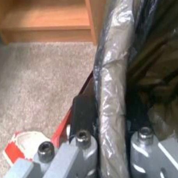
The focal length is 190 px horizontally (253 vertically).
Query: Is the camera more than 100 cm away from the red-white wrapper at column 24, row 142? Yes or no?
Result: no
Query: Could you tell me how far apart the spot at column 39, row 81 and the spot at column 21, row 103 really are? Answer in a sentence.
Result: The distance from the spot at column 39, row 81 to the spot at column 21, row 103 is 8.9 cm.
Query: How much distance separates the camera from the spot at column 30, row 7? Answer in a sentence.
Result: In camera coordinates, the spot at column 30, row 7 has a depth of 82.6 cm.
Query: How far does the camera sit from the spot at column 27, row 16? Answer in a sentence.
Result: The spot at column 27, row 16 has a depth from the camera of 80.3 cm.
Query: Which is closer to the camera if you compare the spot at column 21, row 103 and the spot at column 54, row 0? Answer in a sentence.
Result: Between the spot at column 54, row 0 and the spot at column 21, row 103, the nearer to the camera turns out to be the spot at column 21, row 103.
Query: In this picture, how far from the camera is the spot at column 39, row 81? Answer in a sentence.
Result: The depth at the spot at column 39, row 81 is 72.5 cm.
